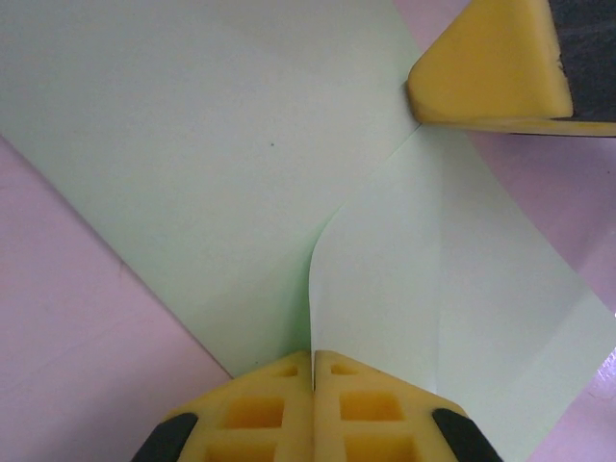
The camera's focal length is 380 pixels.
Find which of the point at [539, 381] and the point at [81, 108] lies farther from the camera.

the point at [539, 381]

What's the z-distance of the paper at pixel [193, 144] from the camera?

83mm

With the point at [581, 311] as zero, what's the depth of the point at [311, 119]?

-57mm

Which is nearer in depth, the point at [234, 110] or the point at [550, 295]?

the point at [234, 110]

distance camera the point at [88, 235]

74mm

